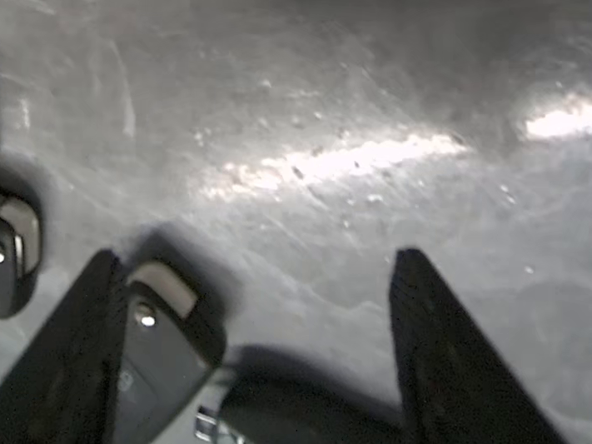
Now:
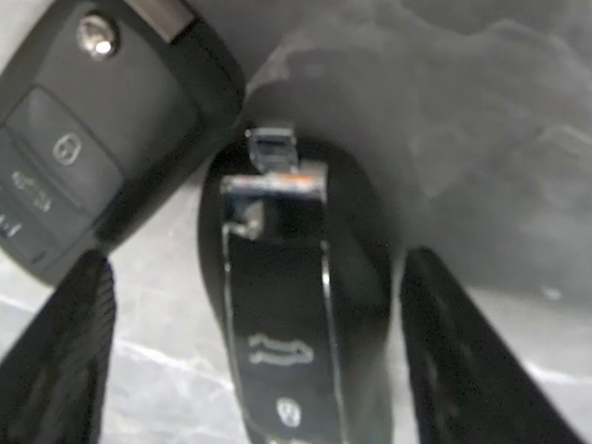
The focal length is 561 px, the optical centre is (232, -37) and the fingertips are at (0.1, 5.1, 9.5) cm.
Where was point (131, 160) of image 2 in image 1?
[161, 389]
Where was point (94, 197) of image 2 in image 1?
[139, 411]
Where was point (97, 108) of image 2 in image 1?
[142, 356]
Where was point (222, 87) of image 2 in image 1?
[213, 345]
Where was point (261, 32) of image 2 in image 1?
[236, 300]
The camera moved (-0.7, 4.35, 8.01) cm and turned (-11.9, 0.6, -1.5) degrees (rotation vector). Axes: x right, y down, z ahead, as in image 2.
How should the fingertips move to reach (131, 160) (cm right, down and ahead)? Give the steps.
In image 1: (161, 389)
Lens distortion: small, but non-square pixels can throw off triangulation
Estimated depth ≈ 8.7 cm
Right of the camera ≈ -1.6 cm
Down from the camera ≈ 2.9 cm
From the fingertips = (right, down, depth) - fingertips = (-1.6, 2.9, 8.7) - (0.1, 5.1, 9.5) = (-1.7, -2.2, -0.8) cm
Is that point where the fingertips would close? no
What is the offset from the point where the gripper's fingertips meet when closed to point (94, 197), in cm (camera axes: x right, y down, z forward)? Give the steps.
In image 1: (139, 411)
Lens distortion: small, but non-square pixels can throw off triangulation
Estimated depth ≈ 9.1 cm
Right of the camera ≈ -2.3 cm
Down from the camera ≈ 3.6 cm
From the fingertips = (right, down, depth) - fingertips = (-2.3, 3.6, 9.1) - (0.1, 5.1, 9.5) = (-2.4, -1.5, -0.4) cm
Is that point where the fingertips would close? maybe
